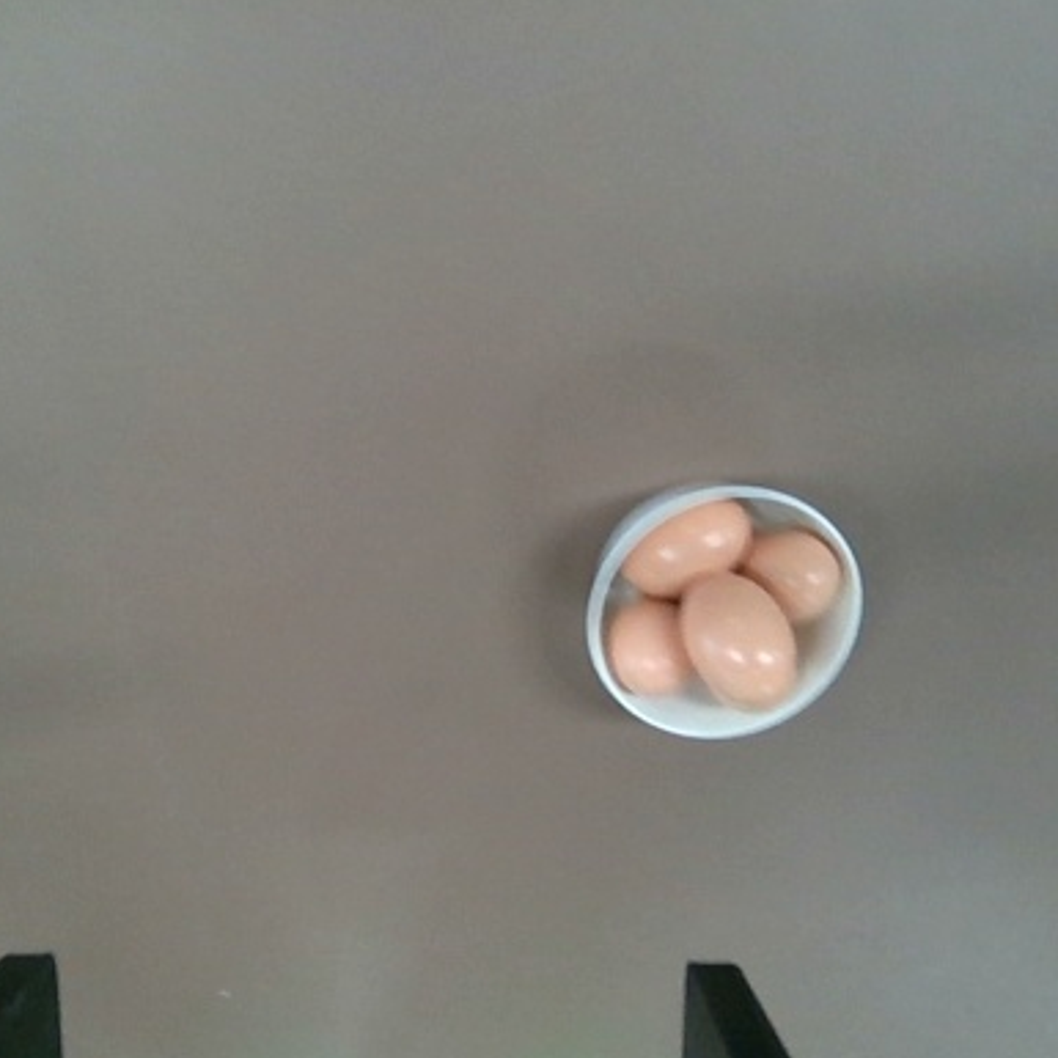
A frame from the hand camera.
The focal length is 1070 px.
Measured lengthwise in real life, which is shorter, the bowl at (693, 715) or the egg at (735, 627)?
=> the egg
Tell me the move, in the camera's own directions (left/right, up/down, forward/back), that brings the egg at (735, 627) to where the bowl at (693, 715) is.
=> left by 0.7 cm, down by 4.1 cm, forward by 4.6 cm
